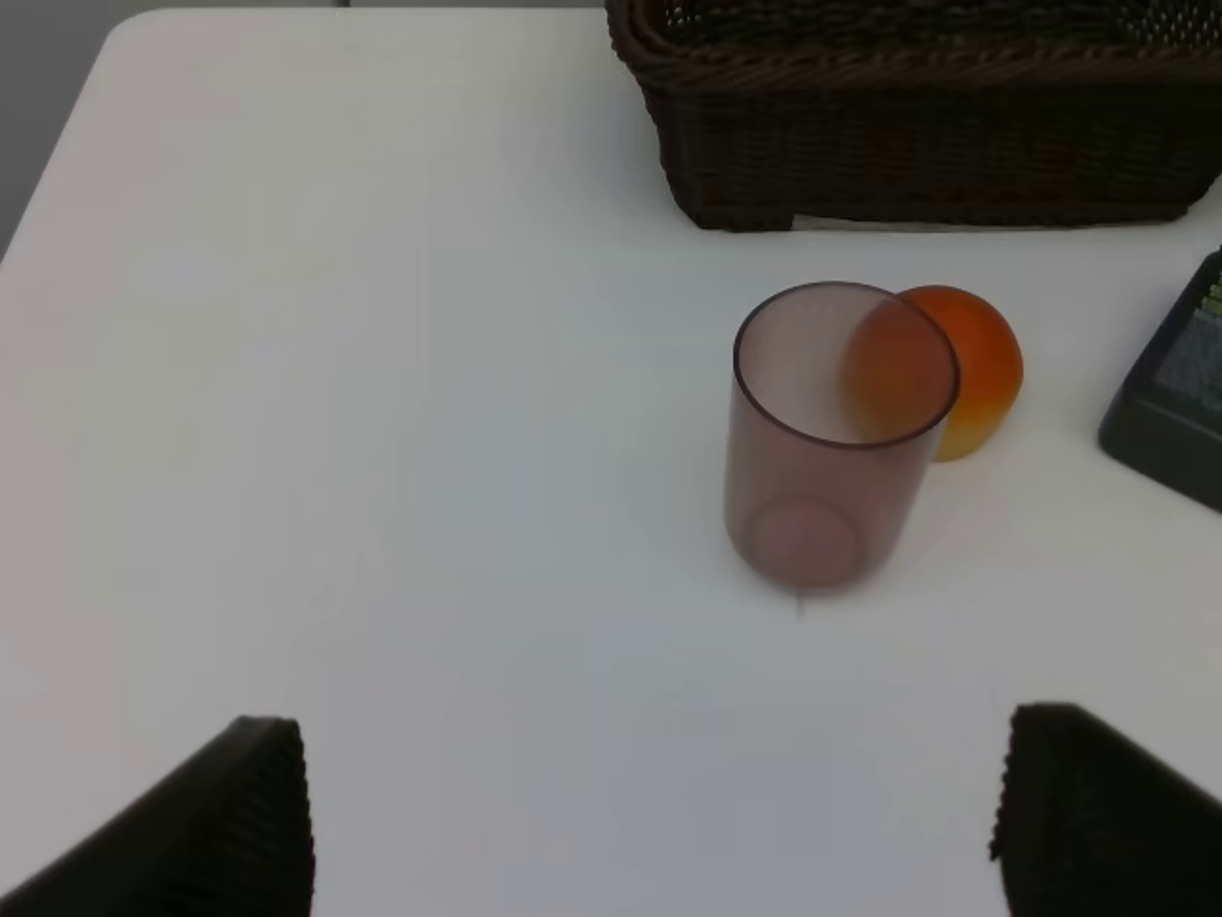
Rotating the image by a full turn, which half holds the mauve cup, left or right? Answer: right
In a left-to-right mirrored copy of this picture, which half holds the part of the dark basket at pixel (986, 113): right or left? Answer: left
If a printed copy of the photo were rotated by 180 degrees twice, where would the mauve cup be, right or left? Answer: right
